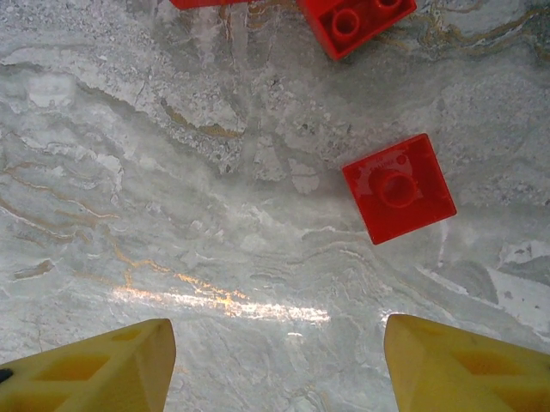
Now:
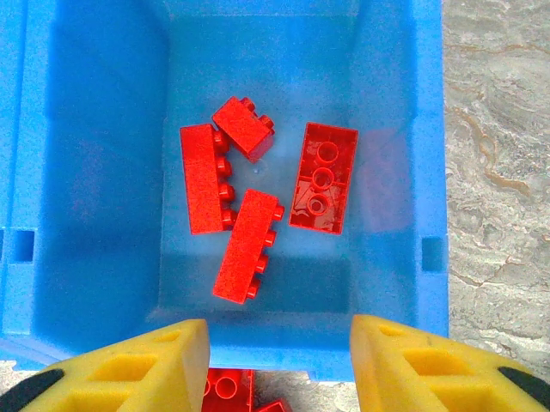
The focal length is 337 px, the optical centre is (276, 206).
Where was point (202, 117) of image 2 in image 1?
out of view
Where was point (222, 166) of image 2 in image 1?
out of view
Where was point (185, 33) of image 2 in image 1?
out of view
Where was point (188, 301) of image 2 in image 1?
out of view
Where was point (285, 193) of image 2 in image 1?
out of view
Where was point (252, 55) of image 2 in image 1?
out of view
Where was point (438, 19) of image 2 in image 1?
out of view
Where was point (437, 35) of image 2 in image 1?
out of view
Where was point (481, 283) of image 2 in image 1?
out of view
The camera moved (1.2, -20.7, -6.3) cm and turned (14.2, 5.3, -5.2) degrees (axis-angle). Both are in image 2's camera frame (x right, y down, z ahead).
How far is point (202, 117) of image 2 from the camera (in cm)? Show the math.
In image 1: out of view, so can't triangulate
Estimated depth: about 23.0 cm
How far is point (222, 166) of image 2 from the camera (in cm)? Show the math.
In image 1: out of view, so can't triangulate
Estimated depth: about 19.9 cm
